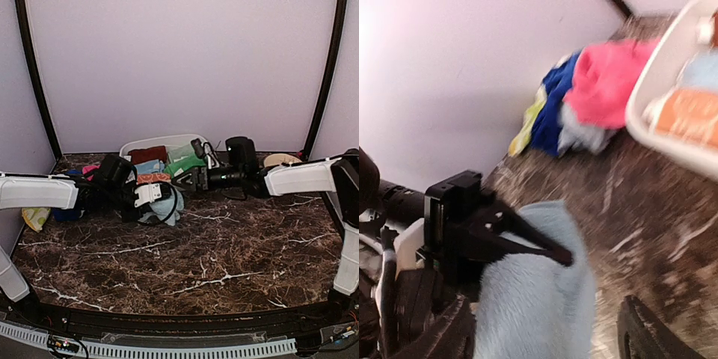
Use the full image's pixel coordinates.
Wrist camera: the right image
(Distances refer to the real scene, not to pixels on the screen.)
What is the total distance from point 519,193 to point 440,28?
1.384 ft

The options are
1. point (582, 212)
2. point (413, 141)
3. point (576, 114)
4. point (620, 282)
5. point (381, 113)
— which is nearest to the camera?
point (620, 282)

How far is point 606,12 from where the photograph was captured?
0.573 metres

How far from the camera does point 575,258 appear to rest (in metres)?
0.163

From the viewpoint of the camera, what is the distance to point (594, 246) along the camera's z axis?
29.2 centimetres

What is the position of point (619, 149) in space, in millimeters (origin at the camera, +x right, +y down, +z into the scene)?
(113, -41, 343)

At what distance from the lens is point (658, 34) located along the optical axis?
1.347 ft

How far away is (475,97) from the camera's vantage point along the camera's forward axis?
23.64 inches

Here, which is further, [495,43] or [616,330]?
[495,43]

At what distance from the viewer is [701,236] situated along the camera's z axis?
200 mm

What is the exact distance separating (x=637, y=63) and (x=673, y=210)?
20.3 cm

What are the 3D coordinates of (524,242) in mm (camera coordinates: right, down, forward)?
(-10, 42, 167)

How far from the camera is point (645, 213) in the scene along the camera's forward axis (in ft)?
0.856

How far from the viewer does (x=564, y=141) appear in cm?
40.4

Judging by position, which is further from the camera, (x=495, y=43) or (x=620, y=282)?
(x=495, y=43)

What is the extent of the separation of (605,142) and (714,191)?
0.180 m

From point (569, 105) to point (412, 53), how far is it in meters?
0.412
